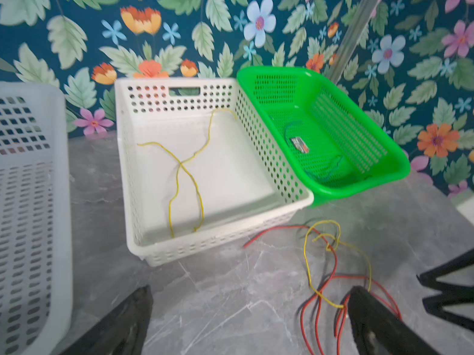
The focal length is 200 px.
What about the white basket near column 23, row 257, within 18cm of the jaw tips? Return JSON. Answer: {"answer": false}
